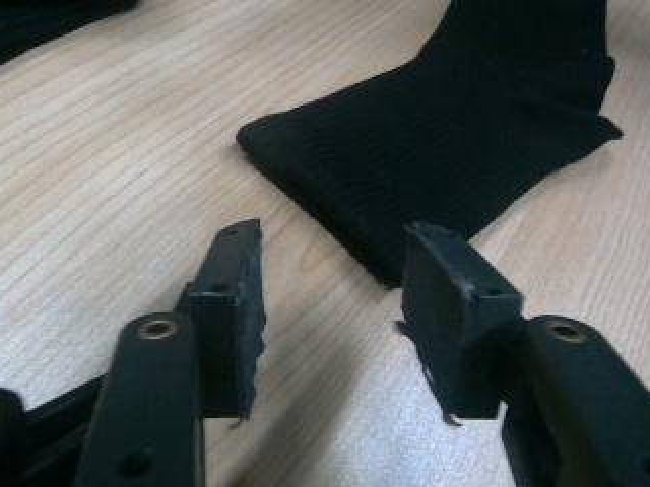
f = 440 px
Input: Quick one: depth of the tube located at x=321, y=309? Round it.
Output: I can't tell, because I don't see any tube.
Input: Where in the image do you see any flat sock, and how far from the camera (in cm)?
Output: x=433, y=153, 16 cm
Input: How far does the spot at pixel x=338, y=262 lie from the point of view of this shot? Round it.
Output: 13 cm or so.
